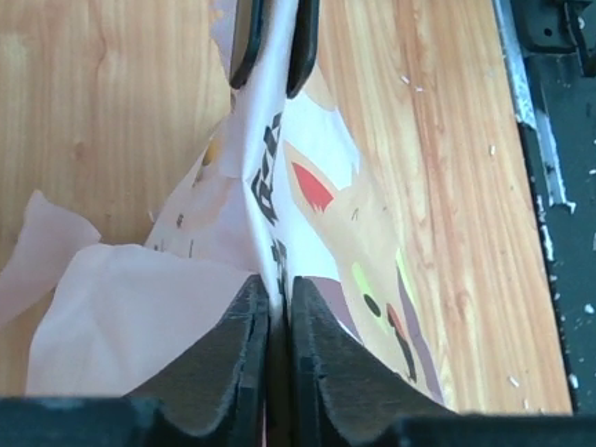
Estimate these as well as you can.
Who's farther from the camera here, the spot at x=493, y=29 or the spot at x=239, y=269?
The spot at x=493, y=29.
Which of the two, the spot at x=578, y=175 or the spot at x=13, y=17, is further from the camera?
The spot at x=578, y=175.
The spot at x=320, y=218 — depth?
7.2 inches.
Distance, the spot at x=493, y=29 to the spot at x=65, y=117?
10.8 inches.
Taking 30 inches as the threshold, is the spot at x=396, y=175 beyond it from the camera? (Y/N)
N.
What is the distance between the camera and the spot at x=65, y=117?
12.2 inches.
